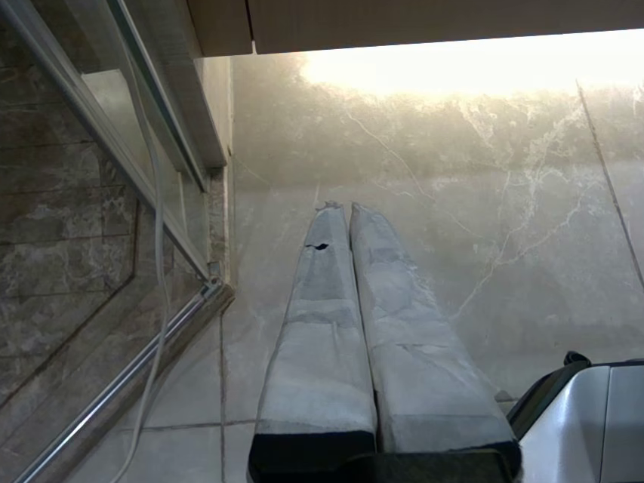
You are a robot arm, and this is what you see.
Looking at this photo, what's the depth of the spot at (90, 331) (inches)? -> Its depth is about 24.1in.
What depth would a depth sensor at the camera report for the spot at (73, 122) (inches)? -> 29.0in.
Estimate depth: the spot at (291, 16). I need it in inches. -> Maybe 20.4in.
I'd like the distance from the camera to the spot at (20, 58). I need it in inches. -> I'd estimate 27.8in.
